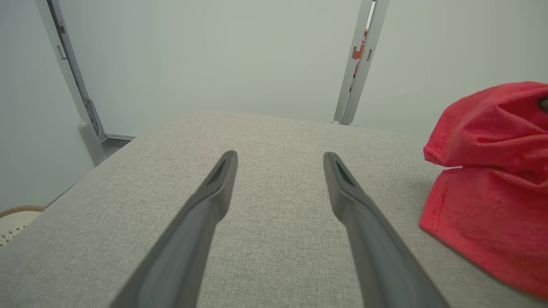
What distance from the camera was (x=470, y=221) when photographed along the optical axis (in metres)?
0.204

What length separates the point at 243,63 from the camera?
2.334 feet

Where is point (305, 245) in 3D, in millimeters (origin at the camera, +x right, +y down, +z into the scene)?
(33, 99, 209)

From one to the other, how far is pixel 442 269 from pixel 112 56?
1012 millimetres

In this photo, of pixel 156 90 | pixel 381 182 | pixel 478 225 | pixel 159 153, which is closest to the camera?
pixel 478 225

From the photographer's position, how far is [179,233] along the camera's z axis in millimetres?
63

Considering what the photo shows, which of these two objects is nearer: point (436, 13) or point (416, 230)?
point (416, 230)

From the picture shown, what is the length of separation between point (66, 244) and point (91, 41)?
32.02 inches

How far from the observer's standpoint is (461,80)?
0.672 metres

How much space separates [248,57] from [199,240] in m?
0.718

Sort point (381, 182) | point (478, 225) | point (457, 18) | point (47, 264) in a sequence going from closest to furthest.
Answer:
point (47, 264) < point (478, 225) < point (381, 182) < point (457, 18)

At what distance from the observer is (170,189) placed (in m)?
0.262

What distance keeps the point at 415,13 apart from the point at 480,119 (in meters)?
0.594

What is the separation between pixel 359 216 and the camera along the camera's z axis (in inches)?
2.81

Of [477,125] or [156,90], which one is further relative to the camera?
[156,90]

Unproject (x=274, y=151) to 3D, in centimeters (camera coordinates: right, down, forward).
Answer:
(0.1, 0.7, 34.1)

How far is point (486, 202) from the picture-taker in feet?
0.635

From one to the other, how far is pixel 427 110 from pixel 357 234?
86.2 centimetres

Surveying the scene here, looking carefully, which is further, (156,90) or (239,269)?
(156,90)

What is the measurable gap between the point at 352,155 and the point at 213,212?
0.312 metres

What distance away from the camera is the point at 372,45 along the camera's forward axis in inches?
25.52

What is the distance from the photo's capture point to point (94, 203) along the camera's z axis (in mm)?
241

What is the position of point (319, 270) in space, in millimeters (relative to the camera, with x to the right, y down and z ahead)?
(43, 114, 190)
